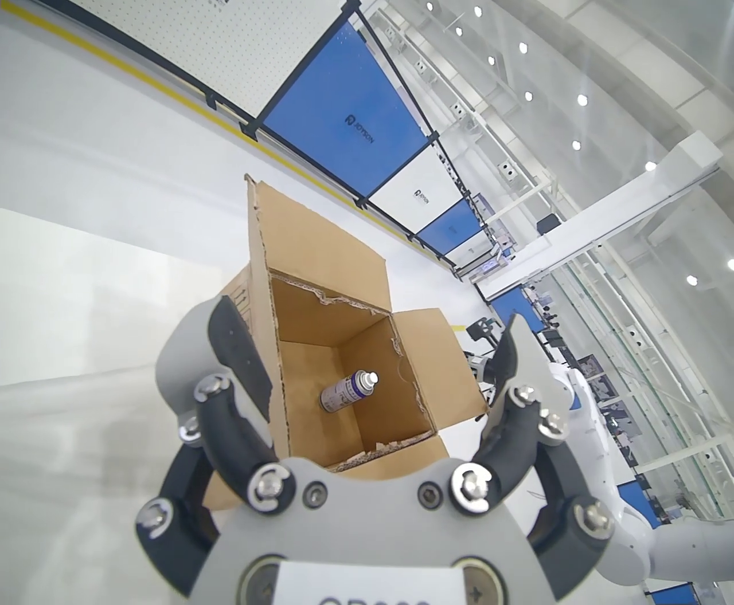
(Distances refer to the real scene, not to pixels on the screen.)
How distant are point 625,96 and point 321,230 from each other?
7375mm

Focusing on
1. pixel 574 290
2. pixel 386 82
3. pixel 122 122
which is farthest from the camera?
pixel 574 290

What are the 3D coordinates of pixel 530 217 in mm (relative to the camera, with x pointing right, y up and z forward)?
(3900, 2088, 6624)

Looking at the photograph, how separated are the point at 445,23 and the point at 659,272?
7961 mm

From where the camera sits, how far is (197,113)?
1.72 metres

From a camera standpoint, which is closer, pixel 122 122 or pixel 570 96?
pixel 122 122

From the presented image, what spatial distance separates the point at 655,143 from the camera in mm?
4547

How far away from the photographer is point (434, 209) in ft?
12.15

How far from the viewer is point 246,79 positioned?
1.77 meters

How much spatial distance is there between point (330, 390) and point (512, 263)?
21.404ft

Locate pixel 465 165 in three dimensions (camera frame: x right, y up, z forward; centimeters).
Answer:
(238.4, 348.3, 689.5)

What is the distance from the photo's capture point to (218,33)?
1499mm

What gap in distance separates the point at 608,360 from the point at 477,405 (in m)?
8.61

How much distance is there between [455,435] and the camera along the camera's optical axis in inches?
84.97

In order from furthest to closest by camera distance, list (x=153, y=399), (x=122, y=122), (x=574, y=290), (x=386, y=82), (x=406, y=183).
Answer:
1. (x=574, y=290)
2. (x=406, y=183)
3. (x=386, y=82)
4. (x=122, y=122)
5. (x=153, y=399)

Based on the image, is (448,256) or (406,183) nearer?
(406,183)

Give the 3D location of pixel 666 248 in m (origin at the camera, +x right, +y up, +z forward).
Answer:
(6.474, 1.176, 5.548)

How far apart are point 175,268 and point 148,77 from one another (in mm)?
1981

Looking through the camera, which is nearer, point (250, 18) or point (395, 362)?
point (395, 362)

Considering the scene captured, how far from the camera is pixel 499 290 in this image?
6164mm

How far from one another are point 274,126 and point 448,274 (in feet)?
12.36

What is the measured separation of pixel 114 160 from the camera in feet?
3.59

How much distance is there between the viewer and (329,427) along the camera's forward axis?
483 mm
